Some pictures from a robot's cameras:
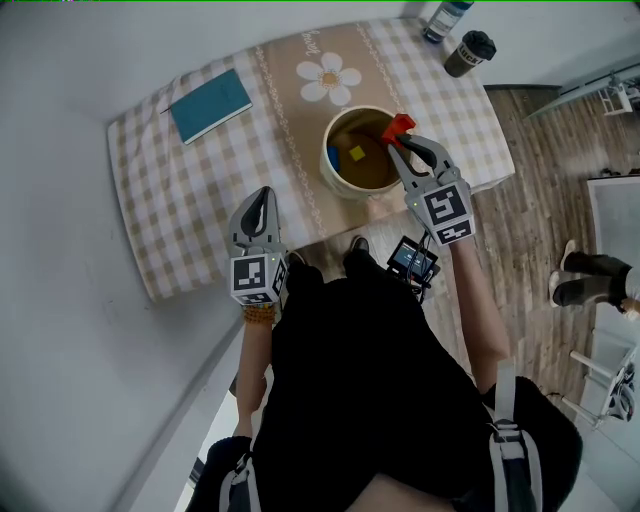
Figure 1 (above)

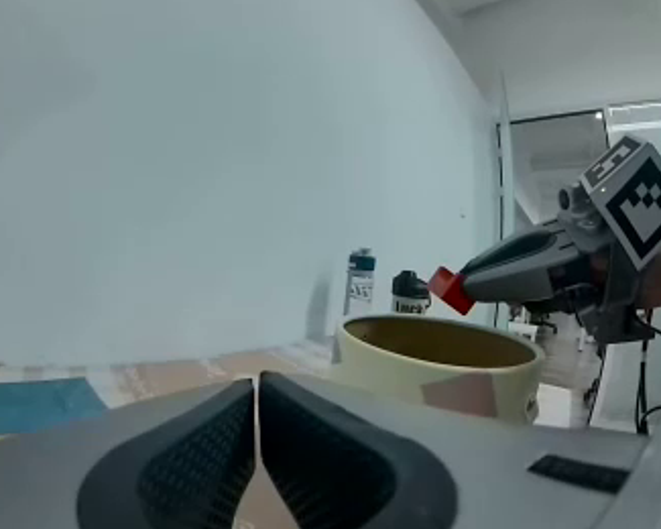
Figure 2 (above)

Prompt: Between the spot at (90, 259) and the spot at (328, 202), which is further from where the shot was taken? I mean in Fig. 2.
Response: the spot at (328, 202)

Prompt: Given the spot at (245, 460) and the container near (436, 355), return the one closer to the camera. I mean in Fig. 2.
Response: the spot at (245, 460)

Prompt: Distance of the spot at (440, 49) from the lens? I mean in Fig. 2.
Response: 1552 millimeters

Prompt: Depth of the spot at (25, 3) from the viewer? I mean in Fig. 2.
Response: 235 millimeters

